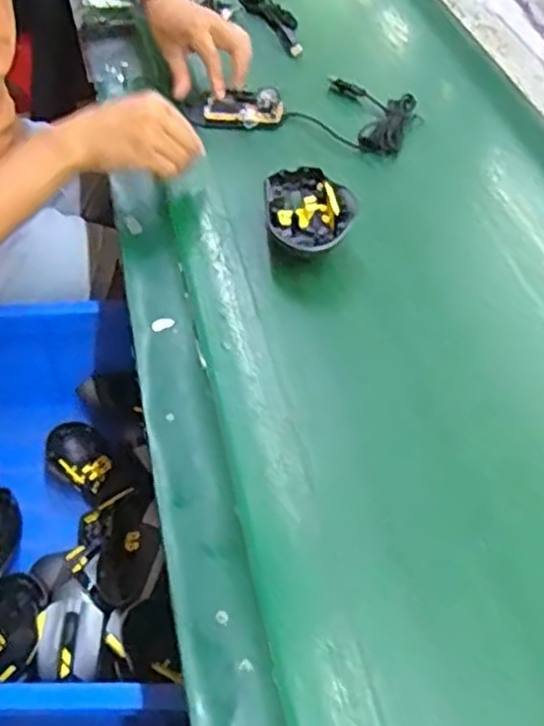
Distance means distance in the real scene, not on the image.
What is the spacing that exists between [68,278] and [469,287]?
497 millimetres

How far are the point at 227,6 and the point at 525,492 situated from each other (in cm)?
68.3

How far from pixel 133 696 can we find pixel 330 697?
0.690ft

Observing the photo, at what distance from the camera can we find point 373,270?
0.651m

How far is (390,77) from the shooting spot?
0.825m

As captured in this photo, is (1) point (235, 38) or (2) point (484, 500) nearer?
(2) point (484, 500)

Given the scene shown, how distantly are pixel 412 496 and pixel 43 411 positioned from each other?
541 millimetres

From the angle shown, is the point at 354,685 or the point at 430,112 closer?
the point at 354,685

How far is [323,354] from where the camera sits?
599 mm

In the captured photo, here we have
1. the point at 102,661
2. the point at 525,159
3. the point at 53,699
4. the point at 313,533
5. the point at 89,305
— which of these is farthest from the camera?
the point at 89,305

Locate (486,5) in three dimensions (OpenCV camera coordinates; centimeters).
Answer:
(25.9, -43.7, 94.4)

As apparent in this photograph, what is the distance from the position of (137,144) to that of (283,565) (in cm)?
36.5

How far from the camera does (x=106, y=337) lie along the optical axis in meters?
0.854

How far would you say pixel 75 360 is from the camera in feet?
2.902

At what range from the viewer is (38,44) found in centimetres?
148.3

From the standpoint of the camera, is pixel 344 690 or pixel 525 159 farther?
pixel 525 159

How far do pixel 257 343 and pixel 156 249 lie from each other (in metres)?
0.133

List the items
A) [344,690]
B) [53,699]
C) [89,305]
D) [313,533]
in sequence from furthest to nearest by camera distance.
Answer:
[89,305] → [53,699] → [313,533] → [344,690]

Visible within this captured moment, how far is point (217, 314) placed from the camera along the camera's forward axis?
61.0 centimetres

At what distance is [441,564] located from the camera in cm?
48.8

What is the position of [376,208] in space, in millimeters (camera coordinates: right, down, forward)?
(94, -141, 694)

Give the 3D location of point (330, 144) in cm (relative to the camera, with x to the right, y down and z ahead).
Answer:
(5.8, -22.1, 76.2)

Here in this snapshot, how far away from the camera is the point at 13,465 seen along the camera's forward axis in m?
0.860
